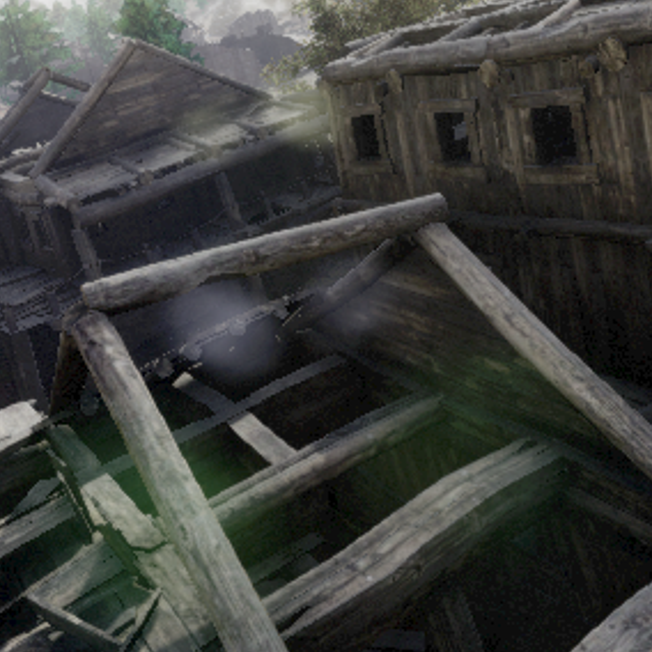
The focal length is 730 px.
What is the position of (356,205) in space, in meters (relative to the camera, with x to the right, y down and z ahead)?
(0.62, -2.61, 15.36)

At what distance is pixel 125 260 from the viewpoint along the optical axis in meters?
21.8

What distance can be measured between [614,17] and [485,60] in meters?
2.24

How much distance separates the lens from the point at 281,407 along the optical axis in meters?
12.1

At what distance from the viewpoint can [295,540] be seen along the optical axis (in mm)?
16181

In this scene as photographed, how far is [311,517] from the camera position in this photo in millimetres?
10459

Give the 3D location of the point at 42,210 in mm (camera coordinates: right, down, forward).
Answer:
(-8161, -3364, 20247)

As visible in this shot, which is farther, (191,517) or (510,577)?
(510,577)

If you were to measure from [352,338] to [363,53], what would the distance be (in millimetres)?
6420

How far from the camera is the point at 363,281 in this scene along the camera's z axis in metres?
11.7

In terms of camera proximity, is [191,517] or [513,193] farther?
[513,193]

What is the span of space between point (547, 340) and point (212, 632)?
193 inches

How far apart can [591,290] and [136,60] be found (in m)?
15.8

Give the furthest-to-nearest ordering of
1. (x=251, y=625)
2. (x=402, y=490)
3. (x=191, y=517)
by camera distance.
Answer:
1. (x=402, y=490)
2. (x=191, y=517)
3. (x=251, y=625)

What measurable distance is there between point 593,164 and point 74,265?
49.8 ft

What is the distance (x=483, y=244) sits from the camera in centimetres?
1316

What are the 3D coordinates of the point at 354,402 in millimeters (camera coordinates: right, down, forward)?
(438, 1197, 12871)

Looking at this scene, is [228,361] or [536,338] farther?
[228,361]

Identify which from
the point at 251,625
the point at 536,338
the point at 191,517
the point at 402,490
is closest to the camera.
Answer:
the point at 251,625

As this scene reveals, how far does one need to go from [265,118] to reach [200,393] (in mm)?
13164

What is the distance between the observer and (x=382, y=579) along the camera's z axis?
8070 mm

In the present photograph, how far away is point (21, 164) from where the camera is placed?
25.2m

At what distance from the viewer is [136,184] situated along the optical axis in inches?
774
